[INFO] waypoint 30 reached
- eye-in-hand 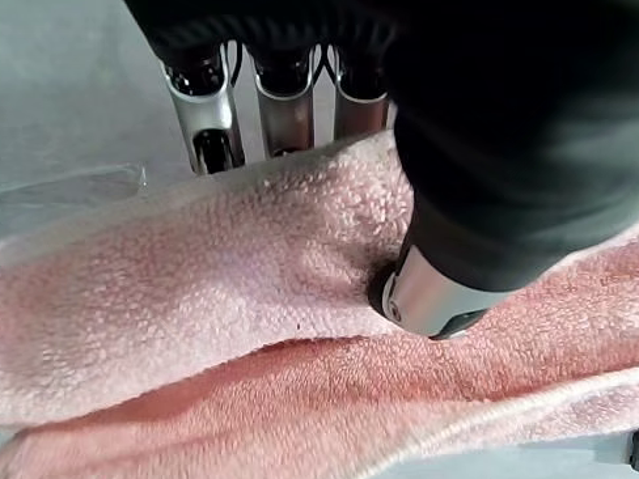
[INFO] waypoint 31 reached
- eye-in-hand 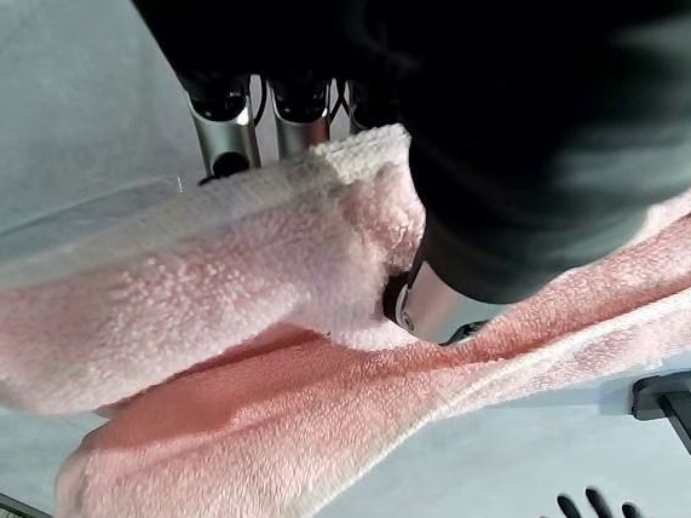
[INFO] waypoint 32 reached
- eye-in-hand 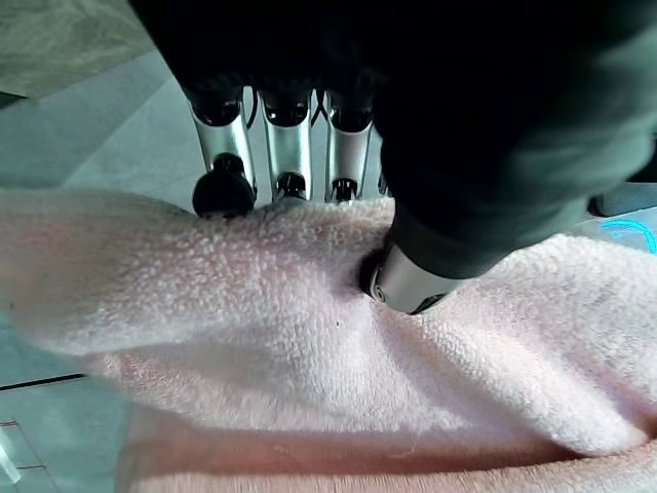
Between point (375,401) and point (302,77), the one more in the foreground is point (302,77).
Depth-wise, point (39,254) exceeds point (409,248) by 6.7 centimeters.
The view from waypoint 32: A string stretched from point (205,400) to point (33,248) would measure 10.5 centimeters.
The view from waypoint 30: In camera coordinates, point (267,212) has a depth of 12.3 centimeters.
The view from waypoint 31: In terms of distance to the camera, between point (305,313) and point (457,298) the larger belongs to point (305,313).
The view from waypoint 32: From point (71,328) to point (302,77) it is 14.7 centimeters.
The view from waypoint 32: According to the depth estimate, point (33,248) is 14.8 centimeters from the camera.
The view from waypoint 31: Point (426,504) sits 50.5 centimeters from the camera.
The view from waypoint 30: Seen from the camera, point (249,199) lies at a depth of 12.3 centimeters.
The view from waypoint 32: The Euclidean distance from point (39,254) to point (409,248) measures 16.7 centimeters.
